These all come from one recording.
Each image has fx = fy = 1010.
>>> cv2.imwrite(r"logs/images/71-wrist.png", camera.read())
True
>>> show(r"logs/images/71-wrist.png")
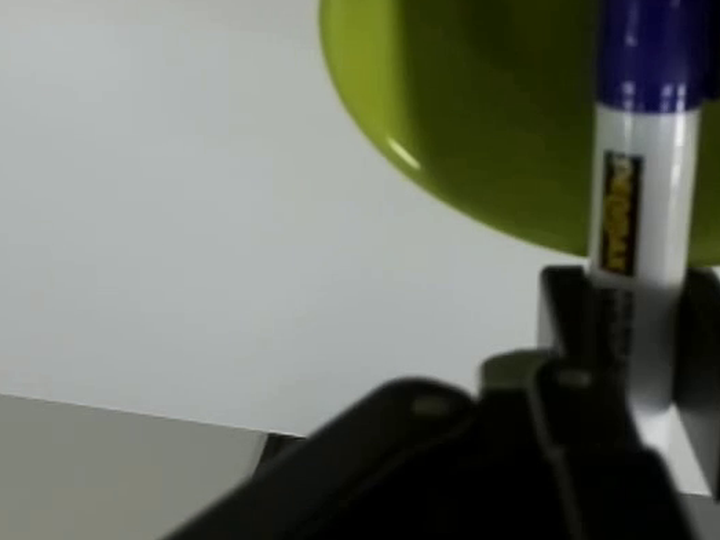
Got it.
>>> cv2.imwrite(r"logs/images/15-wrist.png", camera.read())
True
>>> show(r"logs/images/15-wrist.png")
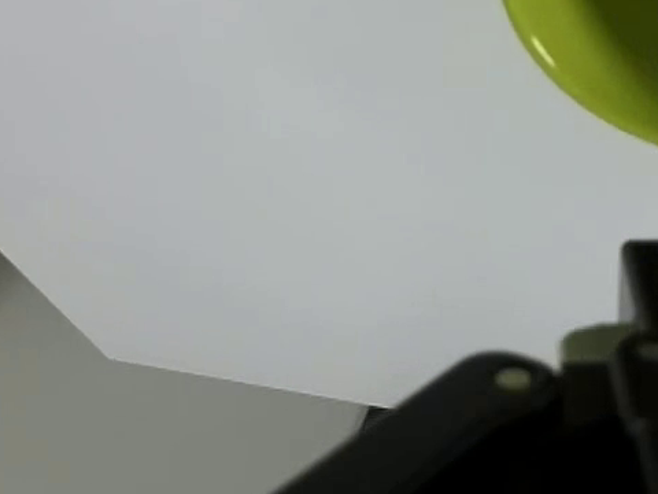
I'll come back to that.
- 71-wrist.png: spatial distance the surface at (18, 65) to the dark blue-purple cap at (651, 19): 26.1 centimeters
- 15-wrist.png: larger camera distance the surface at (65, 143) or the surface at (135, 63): the surface at (65, 143)
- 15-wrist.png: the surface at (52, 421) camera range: 107.3 centimeters
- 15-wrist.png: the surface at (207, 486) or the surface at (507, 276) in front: the surface at (507, 276)
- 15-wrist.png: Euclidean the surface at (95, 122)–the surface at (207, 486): 57.0 centimeters
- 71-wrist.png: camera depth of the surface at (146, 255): 43.9 centimeters
